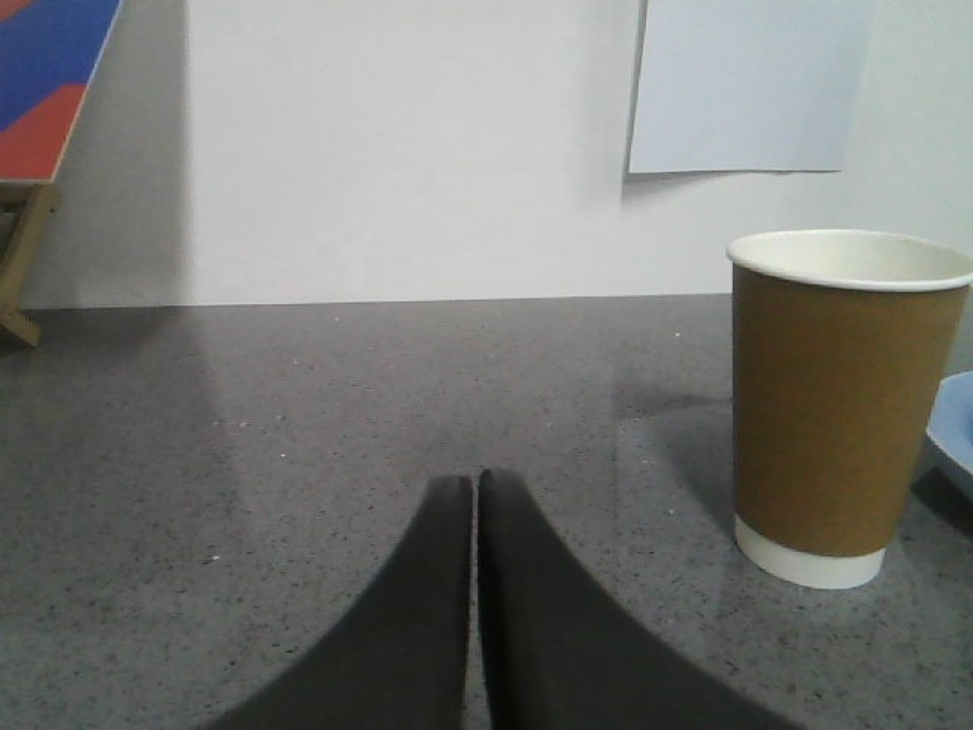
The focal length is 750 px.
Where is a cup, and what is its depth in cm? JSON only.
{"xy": [835, 411], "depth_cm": 27.7}
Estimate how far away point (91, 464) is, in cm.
41.0
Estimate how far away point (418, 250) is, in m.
0.686
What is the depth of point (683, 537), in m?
0.339
